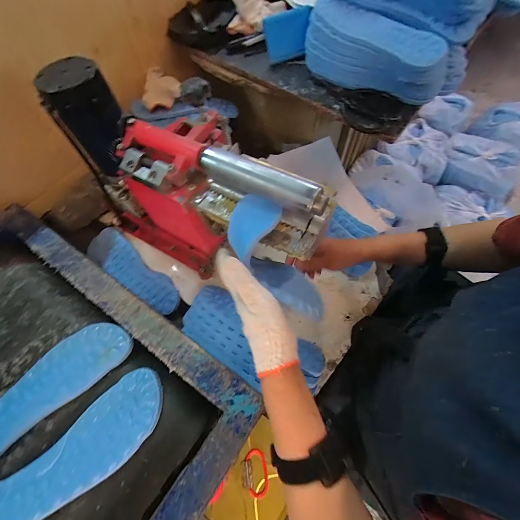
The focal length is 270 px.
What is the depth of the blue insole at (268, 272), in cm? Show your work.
Opposite edges: (251, 194), (306, 318)
Real size ≈ 17.8 cm
Size in the image = sqrt((306 - 251)^2 + (318 - 194)^2) = 136 px
Depth = focal length * real size / size in the image = 270 * 17.8 / 136 = 35.3 cm
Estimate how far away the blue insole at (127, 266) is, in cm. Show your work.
Opposite edges: (95, 237), (177, 307)
Real size ≈ 22.0 cm
Size in the image = sqrt((177 - 95)^2 + (307 - 237)^2) = 108 px
Depth = focal length * real size / size in the image = 270 * 22.0 / 108 = 55.0 cm
